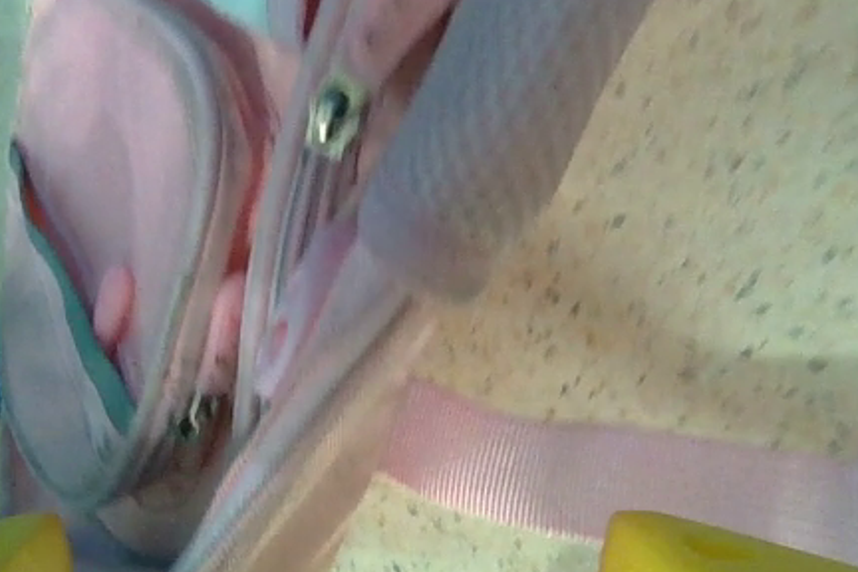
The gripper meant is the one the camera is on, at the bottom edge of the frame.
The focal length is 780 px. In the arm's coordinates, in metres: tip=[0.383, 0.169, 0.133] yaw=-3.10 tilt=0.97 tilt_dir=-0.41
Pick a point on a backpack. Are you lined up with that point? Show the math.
Backpack: pixel (340, 8)
Going straight down, the gripper lands at: (775, 390)
Error right in the picture ≈ -0.038 m
Error up in the picture ≈ 0.075 m
Picture right, in the arm's axes = (cos(yaw), sin(yaw)) = (cos(-3.10), sin(-3.10)) = (-0.999, -0.042)
Picture up, in the arm's axes = (-sin(yaw), cos(yaw)) = (0.042, -0.999)
Move = error right * picture right + error up * picture up = -0.038 * (-0.999, -0.042) + 0.075 * (0.042, -0.999) = (0.041, -0.073) m
New position = tip + move = (0.383, 0.169) + (0.041, -0.073) = (0.424, 0.096) m
Length of the move = sqrt(0.041^2 + (-0.073)^2) = 0.084 m
Lined up (within 0.02 m)? 0.084 >= 0.02, so no
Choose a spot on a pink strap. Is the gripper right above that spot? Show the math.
Pink strap: pixel (551, 479)
Going straight down, the gripper lands at: (775, 390)
Error right in the picture ≈ -0.051 m
Error up in the picture ≈ -0.033 m
Picture right, in the arm's axes = (cos(yaw), sin(yaw)) = (cos(-3.10), sin(-3.10)) = (-0.999, -0.042)
Picture up, in the arm's axes = (-sin(yaw), cos(yaw)) = (0.042, -0.999)
Move = error right * picture right + error up * picture up = -0.051 * (-0.999, -0.042) + (-0.033) * (0.042, -0.999) = (0.050, 0.035) m
New position = tip + move = (0.383, 0.169) + (0.050, 0.035) = (0.433, 0.204) m
Length of the move = sqrt(0.050^2 + 0.035^2) = 0.061 m
Lined up (within 0.02 m)? 0.061 >= 0.02, so no
